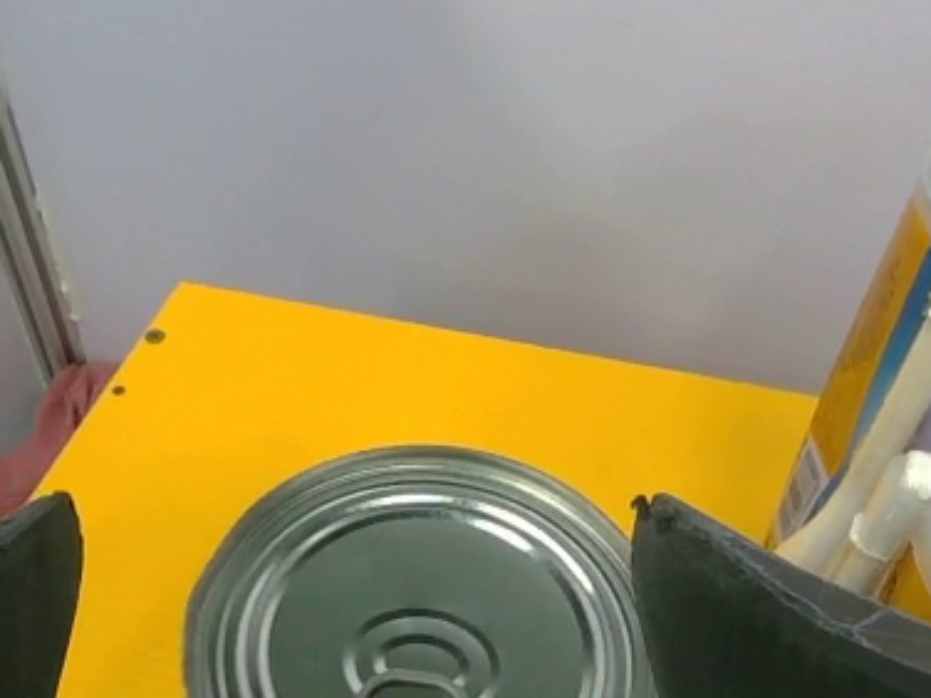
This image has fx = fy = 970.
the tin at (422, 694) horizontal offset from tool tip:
1.2 cm to the right.
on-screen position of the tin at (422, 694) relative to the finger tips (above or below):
Below.
